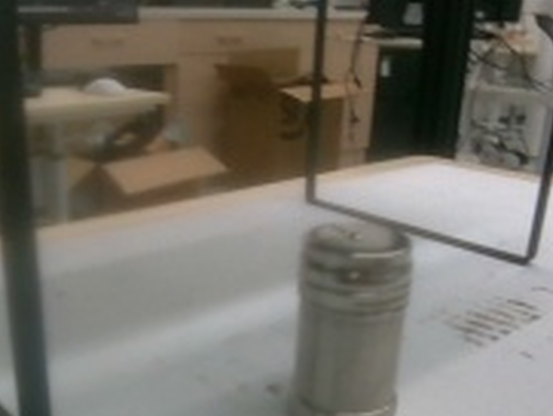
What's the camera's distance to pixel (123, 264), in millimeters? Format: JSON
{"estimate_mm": 428}
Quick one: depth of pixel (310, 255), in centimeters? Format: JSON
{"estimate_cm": 24.5}
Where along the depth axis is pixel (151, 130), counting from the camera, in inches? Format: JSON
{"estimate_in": 106.5}
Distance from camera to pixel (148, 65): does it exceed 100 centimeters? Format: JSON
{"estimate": true}
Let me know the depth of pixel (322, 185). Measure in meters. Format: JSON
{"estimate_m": 0.667}
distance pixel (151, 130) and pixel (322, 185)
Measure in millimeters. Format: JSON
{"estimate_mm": 2134}
